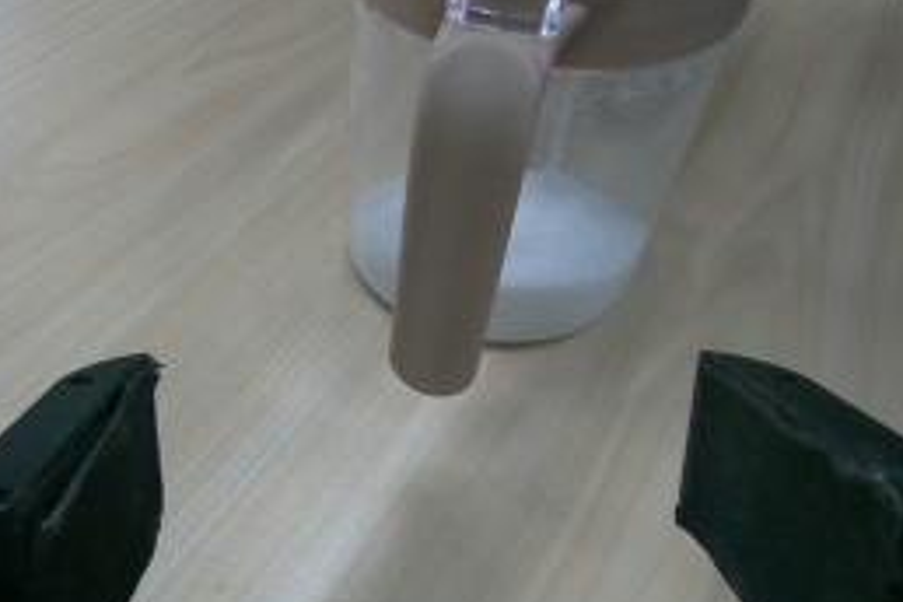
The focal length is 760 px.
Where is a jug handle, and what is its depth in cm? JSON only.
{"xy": [491, 64], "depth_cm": 11.0}
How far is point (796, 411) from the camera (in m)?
0.079
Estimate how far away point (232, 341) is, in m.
0.191
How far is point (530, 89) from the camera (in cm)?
11.1
